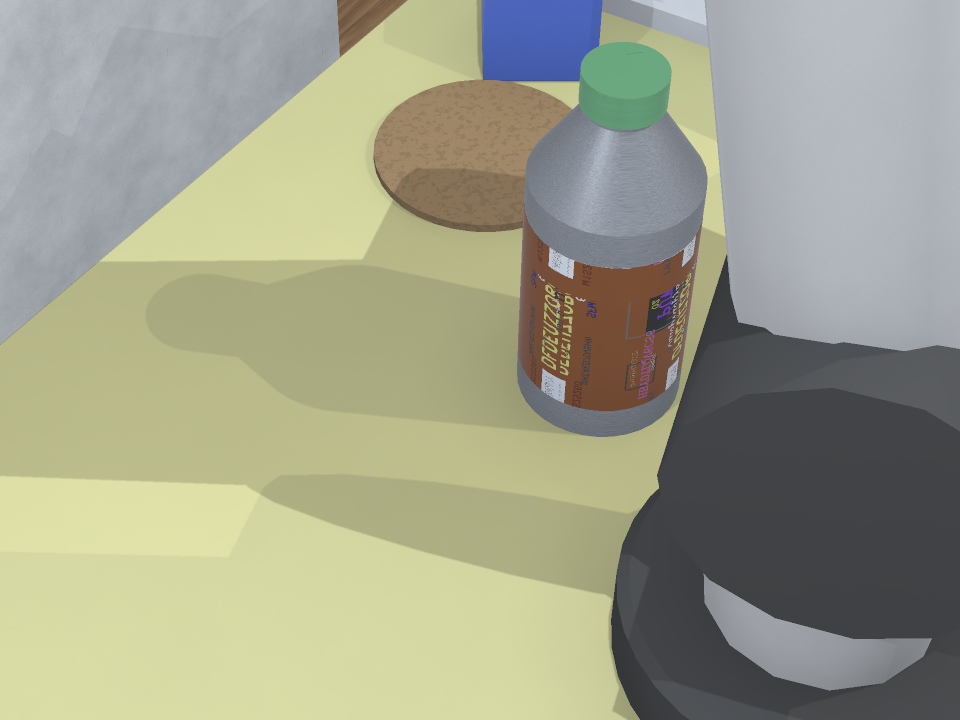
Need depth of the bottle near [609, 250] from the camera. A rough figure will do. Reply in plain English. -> The bottle near [609, 250] is at a depth of 615 millimeters.
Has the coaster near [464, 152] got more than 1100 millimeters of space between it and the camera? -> No.
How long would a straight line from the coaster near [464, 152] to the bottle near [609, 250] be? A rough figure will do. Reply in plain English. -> Measured in 3D, the distance from the coaster near [464, 152] to the bottle near [609, 250] is 189 millimeters.
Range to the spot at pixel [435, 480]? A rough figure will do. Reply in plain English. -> The depth of the spot at pixel [435, 480] is 671 millimeters.
